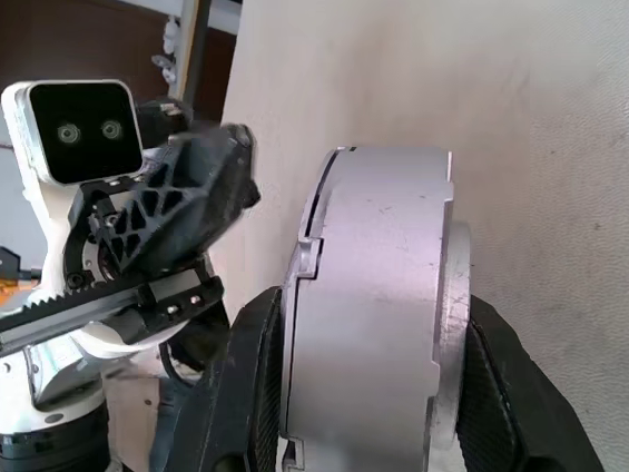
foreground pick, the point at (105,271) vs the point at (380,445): point at (380,445)
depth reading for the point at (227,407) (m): 0.065
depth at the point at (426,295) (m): 0.074
